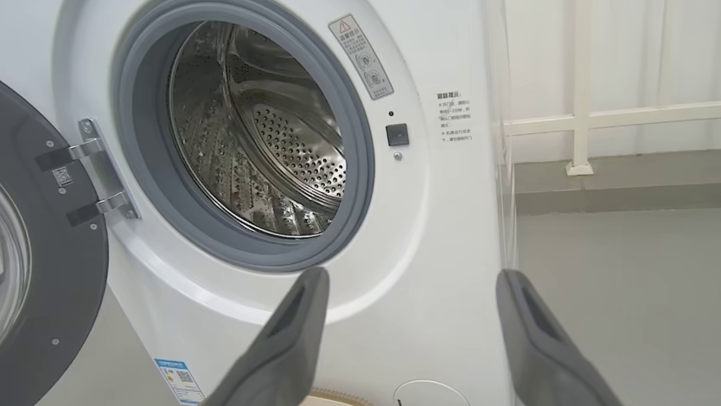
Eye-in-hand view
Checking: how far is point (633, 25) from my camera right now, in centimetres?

90.7 cm

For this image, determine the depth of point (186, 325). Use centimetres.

63.3 cm

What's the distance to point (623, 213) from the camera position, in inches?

36.9 in

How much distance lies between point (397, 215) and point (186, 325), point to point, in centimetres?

37.6 cm

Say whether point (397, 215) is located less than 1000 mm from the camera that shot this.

yes

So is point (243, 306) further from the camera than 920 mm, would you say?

no

